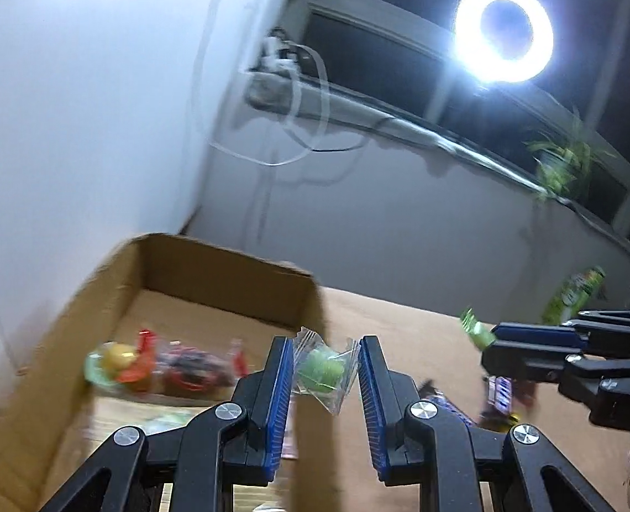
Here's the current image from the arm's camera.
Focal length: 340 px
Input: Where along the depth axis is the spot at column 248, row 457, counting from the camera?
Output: Roughly 6.7 cm.
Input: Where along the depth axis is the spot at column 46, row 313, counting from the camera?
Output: Roughly 21.3 cm.
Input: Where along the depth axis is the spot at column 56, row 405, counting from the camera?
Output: Roughly 14.4 cm.
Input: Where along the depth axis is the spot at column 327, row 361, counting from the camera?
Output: Roughly 11.8 cm.
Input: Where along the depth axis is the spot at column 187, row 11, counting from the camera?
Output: Roughly 29.8 cm.
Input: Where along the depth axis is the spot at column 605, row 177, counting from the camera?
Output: Roughly 147.2 cm.
